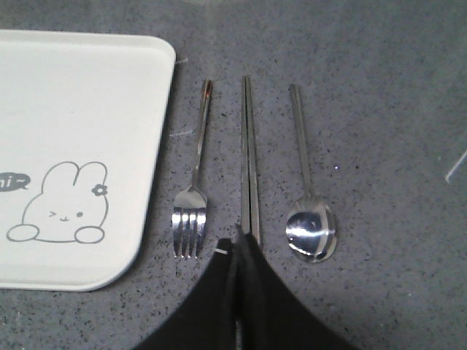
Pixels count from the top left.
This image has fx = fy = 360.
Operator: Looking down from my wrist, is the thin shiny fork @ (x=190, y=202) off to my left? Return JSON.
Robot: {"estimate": true}
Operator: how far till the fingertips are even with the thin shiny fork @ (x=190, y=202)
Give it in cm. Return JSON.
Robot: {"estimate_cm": 15}
